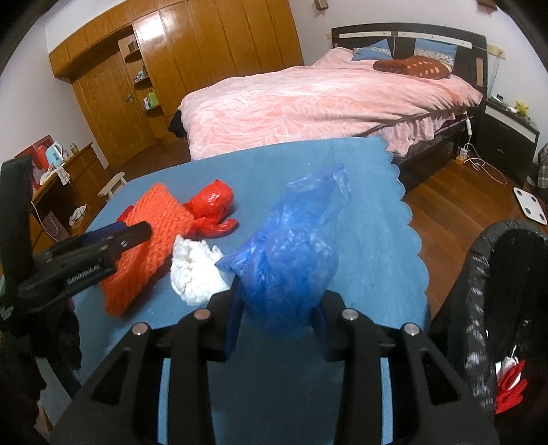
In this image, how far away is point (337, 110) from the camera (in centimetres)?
52.4

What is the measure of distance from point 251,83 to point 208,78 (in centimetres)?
174.0

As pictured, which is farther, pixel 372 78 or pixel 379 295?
pixel 372 78

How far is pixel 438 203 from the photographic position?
30.93 inches

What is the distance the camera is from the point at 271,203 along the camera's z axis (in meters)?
0.239

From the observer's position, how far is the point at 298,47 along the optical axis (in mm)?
2448

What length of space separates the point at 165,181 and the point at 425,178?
1.152 metres

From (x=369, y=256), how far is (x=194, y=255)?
146mm

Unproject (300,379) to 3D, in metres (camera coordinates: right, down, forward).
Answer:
(0.017, 0.102, 0.109)

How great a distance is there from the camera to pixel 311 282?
8.7 cm

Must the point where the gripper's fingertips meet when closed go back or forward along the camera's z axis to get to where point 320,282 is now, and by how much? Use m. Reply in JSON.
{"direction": "back", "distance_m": 0.042}

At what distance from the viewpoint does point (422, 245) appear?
67.1 cm

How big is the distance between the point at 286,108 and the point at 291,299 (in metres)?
0.556

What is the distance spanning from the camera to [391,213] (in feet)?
0.633

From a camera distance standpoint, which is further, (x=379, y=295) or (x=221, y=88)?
(x=221, y=88)

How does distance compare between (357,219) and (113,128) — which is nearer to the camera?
(357,219)

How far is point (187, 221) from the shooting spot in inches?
7.61

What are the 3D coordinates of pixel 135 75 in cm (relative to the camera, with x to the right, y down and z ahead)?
(-198.3, -211.2, 189.3)

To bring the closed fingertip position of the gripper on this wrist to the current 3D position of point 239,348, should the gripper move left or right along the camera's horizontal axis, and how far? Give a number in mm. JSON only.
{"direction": "left", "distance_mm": 27}

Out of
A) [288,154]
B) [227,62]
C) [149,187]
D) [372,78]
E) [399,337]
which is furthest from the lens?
[227,62]

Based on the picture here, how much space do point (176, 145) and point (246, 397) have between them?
287.5 cm

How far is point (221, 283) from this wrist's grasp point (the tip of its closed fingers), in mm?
54

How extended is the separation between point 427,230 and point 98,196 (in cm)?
238.2

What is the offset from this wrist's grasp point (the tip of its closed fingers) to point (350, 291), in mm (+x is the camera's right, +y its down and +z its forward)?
(56, 15, 18)

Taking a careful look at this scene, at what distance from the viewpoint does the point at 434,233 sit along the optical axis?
0.688m

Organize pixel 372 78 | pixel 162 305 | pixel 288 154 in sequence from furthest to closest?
1. pixel 372 78
2. pixel 288 154
3. pixel 162 305

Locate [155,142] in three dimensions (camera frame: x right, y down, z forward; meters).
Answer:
(-1.944, -1.337, 2.821)
